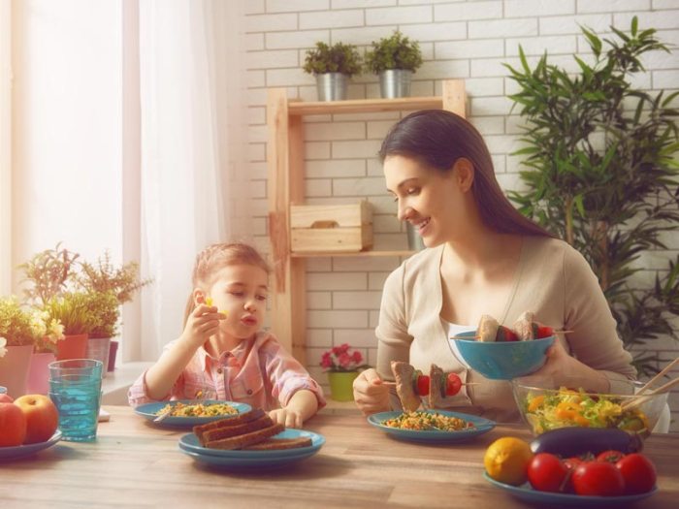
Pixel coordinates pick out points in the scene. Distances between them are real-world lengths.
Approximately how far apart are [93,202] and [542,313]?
6.83 feet

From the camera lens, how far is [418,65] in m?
4.08

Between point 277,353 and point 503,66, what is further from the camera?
point 503,66

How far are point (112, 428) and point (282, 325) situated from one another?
7.65 feet

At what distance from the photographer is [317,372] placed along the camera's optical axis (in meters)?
4.41

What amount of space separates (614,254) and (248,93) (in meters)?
2.09

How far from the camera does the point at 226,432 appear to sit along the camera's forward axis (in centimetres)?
144

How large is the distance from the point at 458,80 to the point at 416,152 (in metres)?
1.92

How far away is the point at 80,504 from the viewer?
1229mm

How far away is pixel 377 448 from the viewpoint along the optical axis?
157 centimetres

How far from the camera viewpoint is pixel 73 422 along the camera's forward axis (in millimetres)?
1664

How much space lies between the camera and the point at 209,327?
202 centimetres

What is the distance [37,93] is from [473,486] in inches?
109

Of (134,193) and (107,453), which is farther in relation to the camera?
(134,193)

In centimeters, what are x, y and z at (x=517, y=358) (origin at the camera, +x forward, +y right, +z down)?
(165, 36, 21)

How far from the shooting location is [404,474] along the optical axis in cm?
137

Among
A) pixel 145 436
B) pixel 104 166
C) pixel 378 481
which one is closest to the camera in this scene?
pixel 378 481

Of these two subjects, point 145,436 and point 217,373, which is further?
point 217,373

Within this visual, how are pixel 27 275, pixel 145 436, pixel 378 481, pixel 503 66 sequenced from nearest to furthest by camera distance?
pixel 378 481
pixel 145 436
pixel 27 275
pixel 503 66

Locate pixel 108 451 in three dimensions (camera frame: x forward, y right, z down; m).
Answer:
(1.58, -0.44, 0.38)

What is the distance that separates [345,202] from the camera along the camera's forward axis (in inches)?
172

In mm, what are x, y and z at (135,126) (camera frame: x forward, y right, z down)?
(3605, -898, -563)

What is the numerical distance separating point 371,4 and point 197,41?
3.70ft
